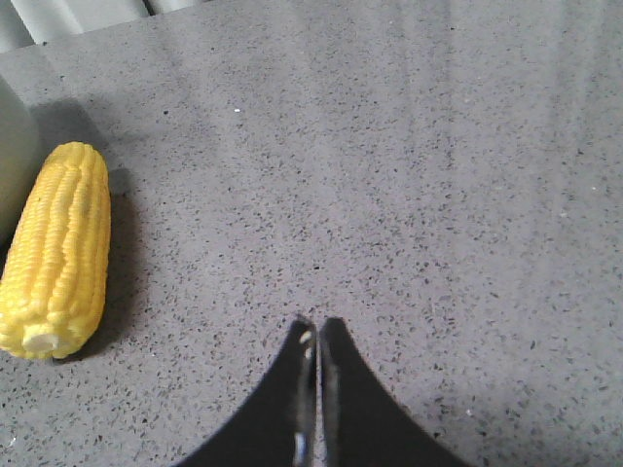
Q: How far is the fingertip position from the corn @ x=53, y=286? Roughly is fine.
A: about 0.17 m
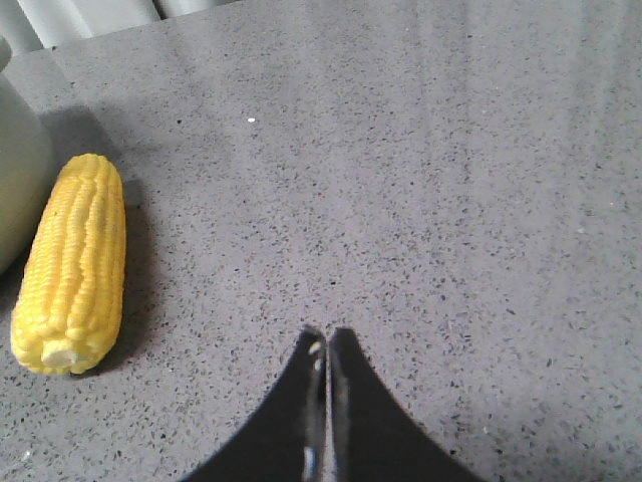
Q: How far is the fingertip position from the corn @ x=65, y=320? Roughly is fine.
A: about 0.17 m
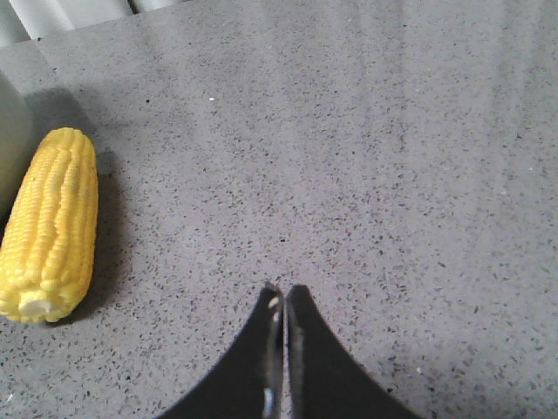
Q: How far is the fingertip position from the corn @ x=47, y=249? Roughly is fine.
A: about 0.17 m
